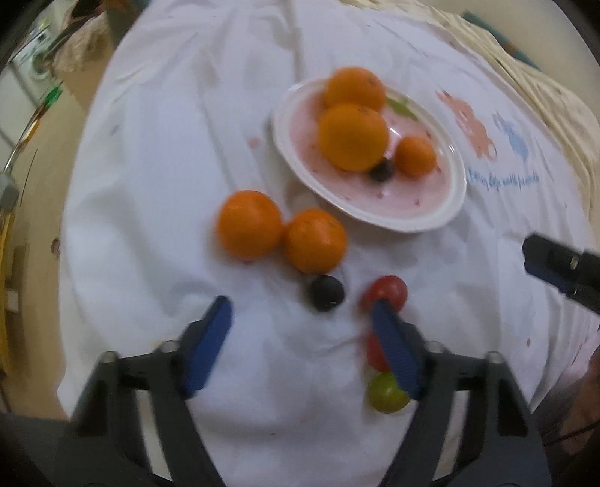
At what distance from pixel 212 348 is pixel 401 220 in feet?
0.51

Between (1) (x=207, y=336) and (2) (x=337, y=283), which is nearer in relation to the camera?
(1) (x=207, y=336)

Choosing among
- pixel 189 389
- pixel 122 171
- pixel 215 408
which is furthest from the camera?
pixel 122 171

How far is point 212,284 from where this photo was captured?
135 mm

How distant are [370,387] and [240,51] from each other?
37.8cm

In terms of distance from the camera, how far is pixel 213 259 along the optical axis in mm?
140

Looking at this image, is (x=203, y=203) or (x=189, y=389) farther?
(x=203, y=203)

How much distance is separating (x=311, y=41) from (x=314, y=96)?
13.3 cm

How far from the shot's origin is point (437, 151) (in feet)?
0.69

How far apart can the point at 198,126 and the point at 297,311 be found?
0.566 ft

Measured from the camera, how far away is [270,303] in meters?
0.14

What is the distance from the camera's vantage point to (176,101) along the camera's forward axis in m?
0.17

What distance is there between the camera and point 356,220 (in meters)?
0.17

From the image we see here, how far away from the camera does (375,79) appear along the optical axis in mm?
177

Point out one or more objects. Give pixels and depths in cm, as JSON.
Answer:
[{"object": "green tomato", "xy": [386, 393], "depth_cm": 11.8}, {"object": "dark grape", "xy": [381, 171], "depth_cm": 18.4}, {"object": "pink strawberry-shaped plate", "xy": [409, 210], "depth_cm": 18.6}]

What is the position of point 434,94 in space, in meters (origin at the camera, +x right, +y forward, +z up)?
(0.199, 0.252, 0.218)

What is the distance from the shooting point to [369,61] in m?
0.26

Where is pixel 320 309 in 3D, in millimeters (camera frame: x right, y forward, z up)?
(12, 145, -45)
